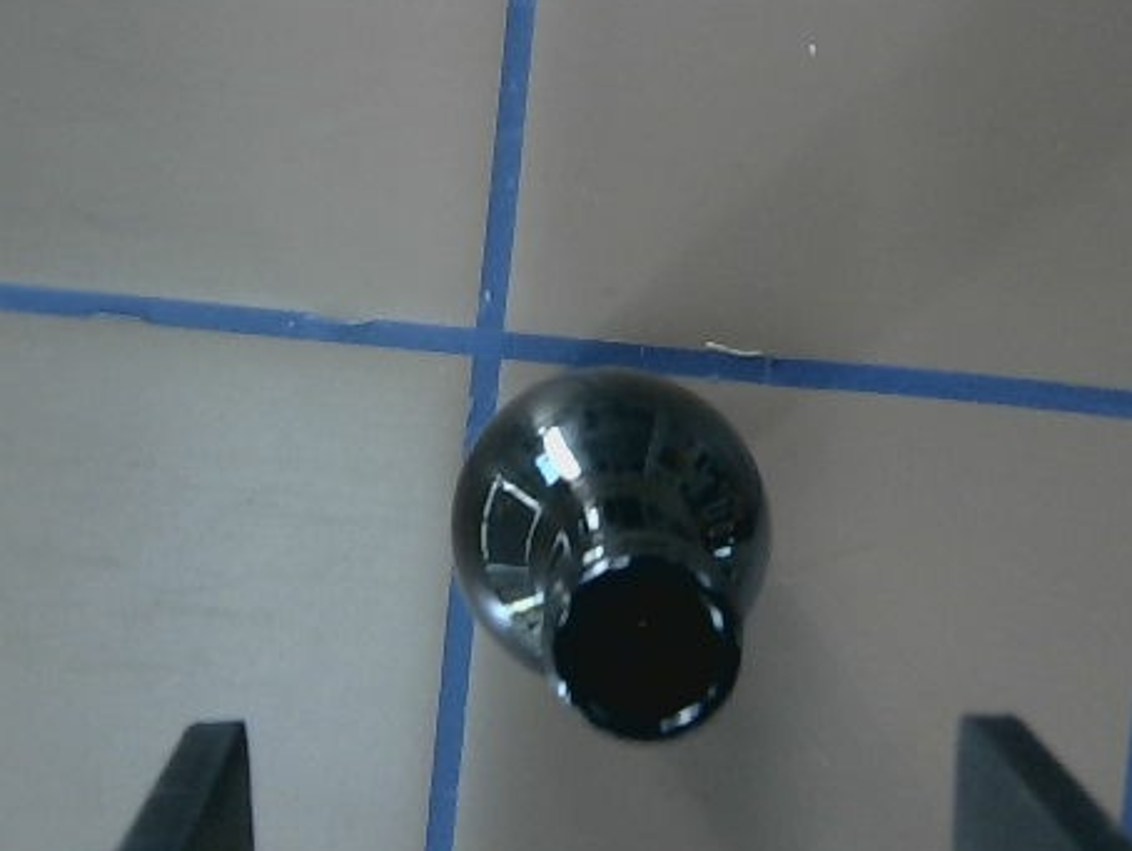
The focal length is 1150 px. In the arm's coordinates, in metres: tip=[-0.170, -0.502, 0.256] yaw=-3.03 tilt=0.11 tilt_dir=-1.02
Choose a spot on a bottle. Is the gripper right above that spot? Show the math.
Bottle: at (617, 577)
Going straight down, the gripper lands at: (583, 594)
Error right in the picture ≈ 0.007 m
Error up in the picture ≈ 0.003 m
Picture right, in the arm's axes = (cos(yaw), sin(yaw)) = (cos(-3.03), sin(-3.03)) = (-0.994, -0.111)
Picture up, in the arm's axes = (-sin(yaw), cos(yaw)) = (0.111, -0.994)
Move = error right × picture right + error up × picture up = 0.007 × (-0.994, -0.111) + 0.003 × (0.111, -0.994) = (-0.007, -0.004) m
Target = tip + move = (-0.170, -0.502) + (-0.007, -0.004) = (-0.177, -0.506) m
Distance to move = √((-0.007)² + (-0.004)²) = 0.008 m
Lined up (within 0.02 m)? 0.008 < 0.02, so yes
